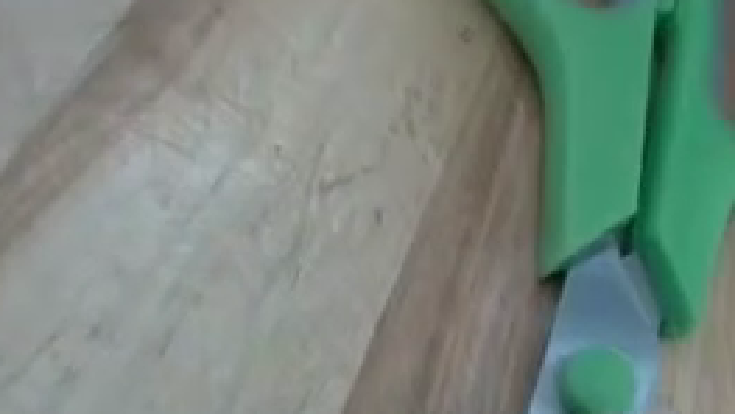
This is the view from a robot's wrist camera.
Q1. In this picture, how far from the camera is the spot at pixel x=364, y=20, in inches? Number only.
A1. 5.2

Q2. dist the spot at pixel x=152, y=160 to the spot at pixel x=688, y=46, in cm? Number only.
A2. 8.7

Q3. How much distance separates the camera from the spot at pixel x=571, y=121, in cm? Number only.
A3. 12.7

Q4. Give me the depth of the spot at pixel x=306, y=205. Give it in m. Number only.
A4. 0.116

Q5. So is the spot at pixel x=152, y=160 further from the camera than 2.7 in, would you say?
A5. Yes

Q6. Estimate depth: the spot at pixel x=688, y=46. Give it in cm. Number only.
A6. 14.5

